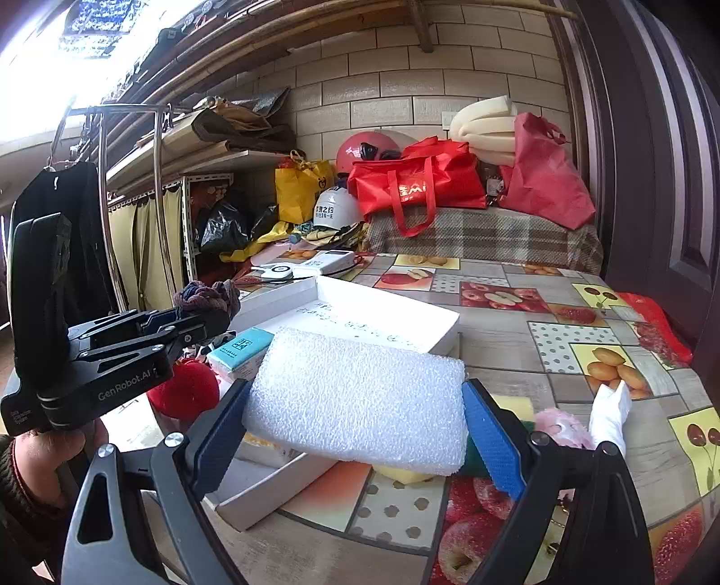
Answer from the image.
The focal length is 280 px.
<question>How much more distant from the viewpoint is point (252, 257) than point (382, 256)? Measure in millimeters. Answer in JSON.</question>
<answer>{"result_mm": 386}</answer>
<question>Farther one, point (587, 269) or point (278, 533)? Answer in JSON.</question>
<answer>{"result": "point (587, 269)"}</answer>
<question>Is point (553, 165) nearer the camera than point (383, 379), or is it the reverse? Answer in JSON.</question>
<answer>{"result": "point (383, 379)"}</answer>
<question>What's the camera depth reading for point (434, 440)? Measure in millimeters. Answer in JSON.</question>
<answer>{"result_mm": 97}</answer>
<question>how far point (383, 379) from point (434, 440)
Measure in millimeters. Answer in JSON.</question>
<answer>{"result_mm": 33}</answer>
<question>I need the actual distance from point (587, 269) to point (382, 256), not the on-screen one. Measure in millimeters. Answer in JSON.</question>
<answer>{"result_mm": 607}</answer>
<question>Compute the norm of the vector from point (278, 533) to point (252, 257). Measure in millimeters. Answer in JSON.</question>
<answer>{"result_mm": 1100}</answer>
